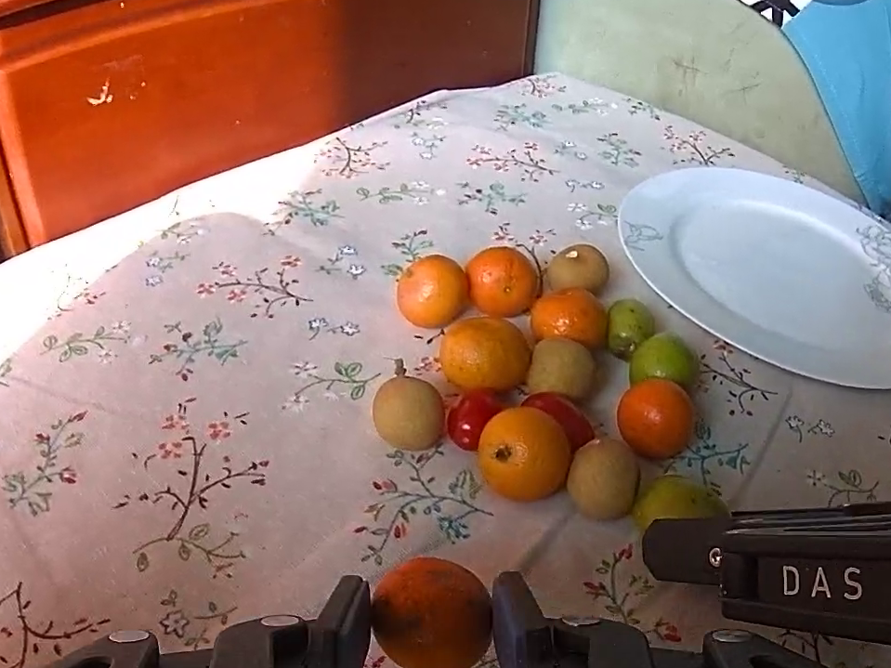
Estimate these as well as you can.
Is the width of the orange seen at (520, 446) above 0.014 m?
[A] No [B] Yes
B
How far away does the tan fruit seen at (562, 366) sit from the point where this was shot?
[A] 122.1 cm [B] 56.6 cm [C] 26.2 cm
C
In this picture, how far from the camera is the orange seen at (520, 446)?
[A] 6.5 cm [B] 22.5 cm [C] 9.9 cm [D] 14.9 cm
B
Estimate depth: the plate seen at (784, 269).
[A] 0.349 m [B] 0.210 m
A
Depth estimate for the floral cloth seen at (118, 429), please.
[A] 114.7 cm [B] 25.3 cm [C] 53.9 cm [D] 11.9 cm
B
